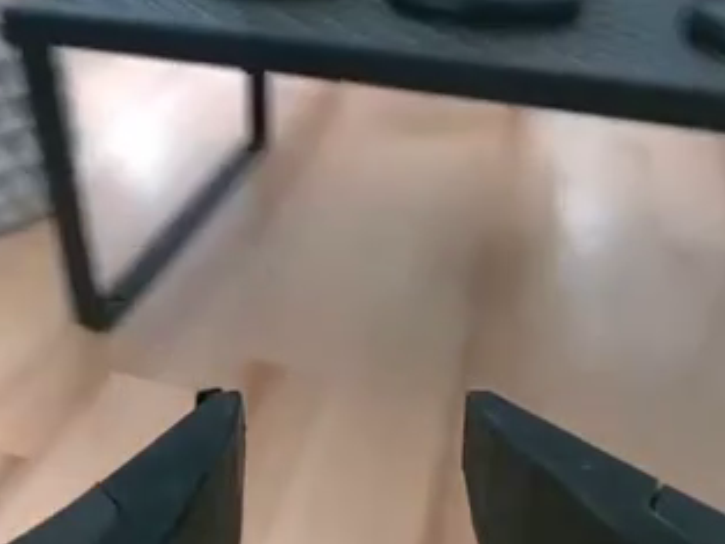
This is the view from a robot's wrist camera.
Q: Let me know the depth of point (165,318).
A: approx. 33 cm
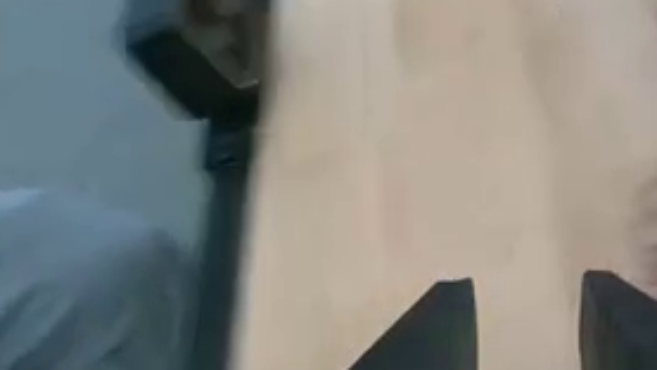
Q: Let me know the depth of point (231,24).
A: approx. 30 cm
